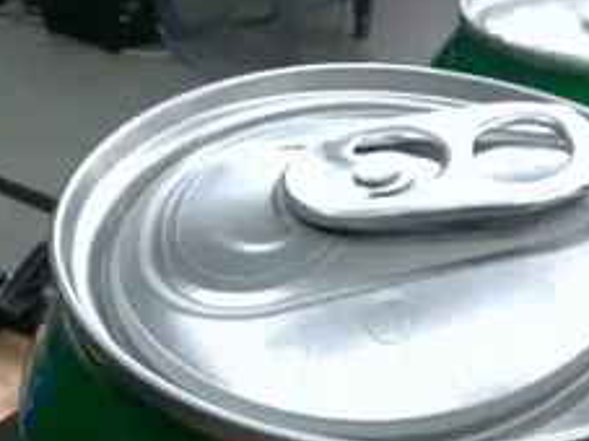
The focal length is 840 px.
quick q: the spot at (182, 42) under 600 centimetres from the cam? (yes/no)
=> yes
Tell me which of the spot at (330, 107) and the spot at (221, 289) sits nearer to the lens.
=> the spot at (221, 289)
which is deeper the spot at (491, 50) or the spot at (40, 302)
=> the spot at (40, 302)
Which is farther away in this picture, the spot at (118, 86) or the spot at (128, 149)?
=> the spot at (118, 86)
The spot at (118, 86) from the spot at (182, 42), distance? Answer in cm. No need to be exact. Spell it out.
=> forty-three centimetres
